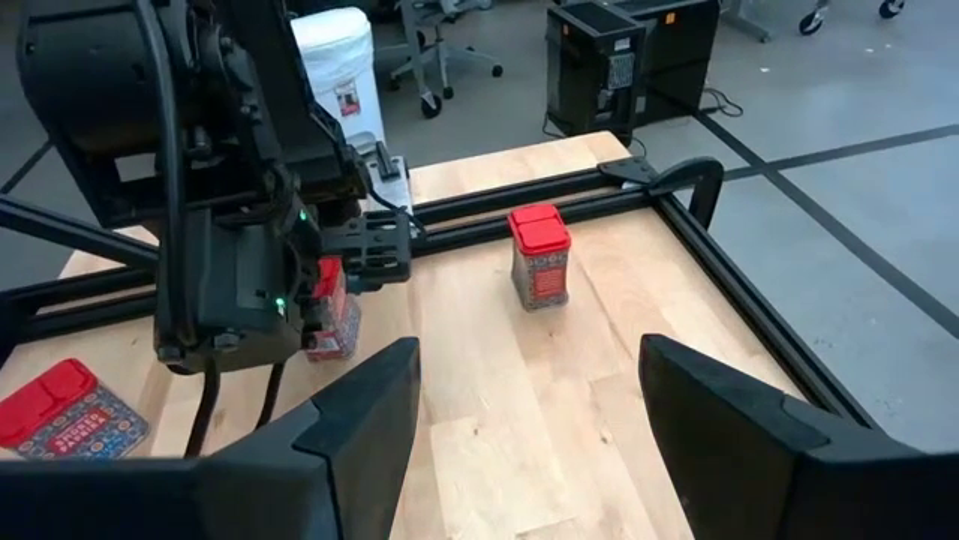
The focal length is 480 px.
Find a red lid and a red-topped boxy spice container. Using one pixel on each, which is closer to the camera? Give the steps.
Red lid: pixel (51, 392), depth: about 35.7 cm
Red-topped boxy spice container: pixel (541, 234), depth: about 43.5 cm
Compare the depths: 35.7 < 43.5
Answer: red lid
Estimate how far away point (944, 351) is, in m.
1.346
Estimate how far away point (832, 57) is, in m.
2.802
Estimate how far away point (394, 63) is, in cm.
286.9
